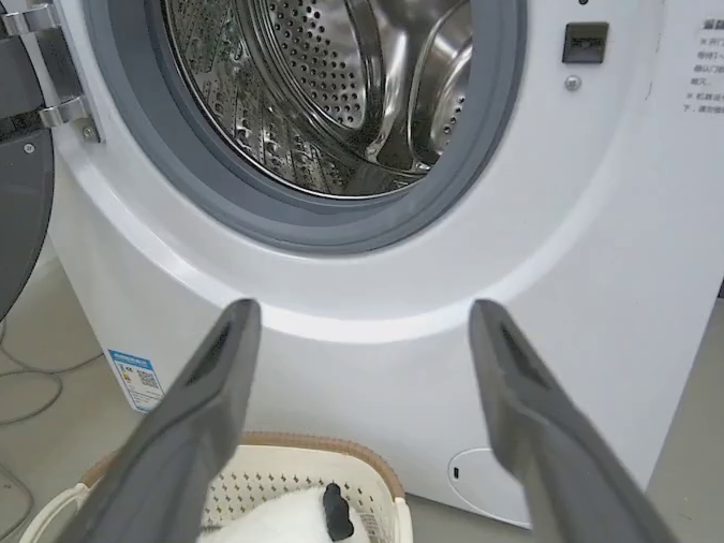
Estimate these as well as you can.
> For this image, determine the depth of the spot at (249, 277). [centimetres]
Roughly 49.7 centimetres.
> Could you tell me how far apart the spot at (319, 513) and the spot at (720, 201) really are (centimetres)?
Roughly 38.0 centimetres.
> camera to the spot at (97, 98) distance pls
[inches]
Roughly 18.0 inches.
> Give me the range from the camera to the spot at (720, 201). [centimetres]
Roughly 29.6 centimetres.
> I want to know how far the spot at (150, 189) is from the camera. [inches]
Roughly 19.3 inches.
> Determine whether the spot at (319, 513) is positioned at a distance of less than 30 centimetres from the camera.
No.
